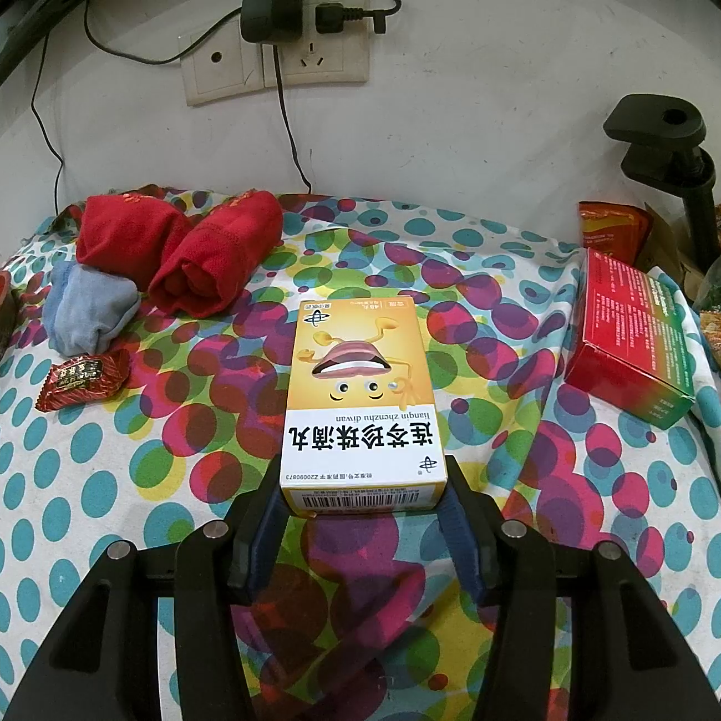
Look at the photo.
From the lens, the stiff yellow box is about 4.5 in away.
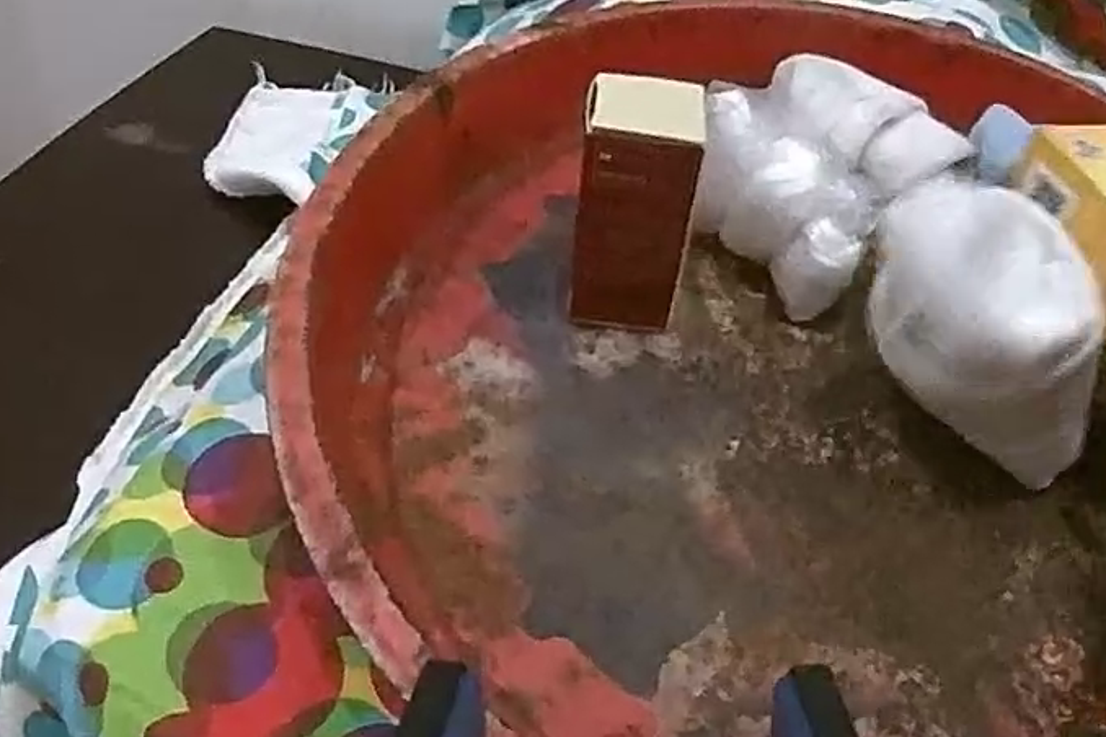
From the lens, the small brown carton is about 9.5 in away.
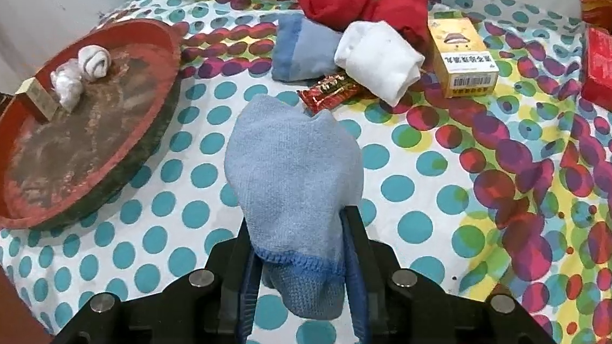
From the lens, the yellow medicine box at <462, 59> is about 10.4 in away.
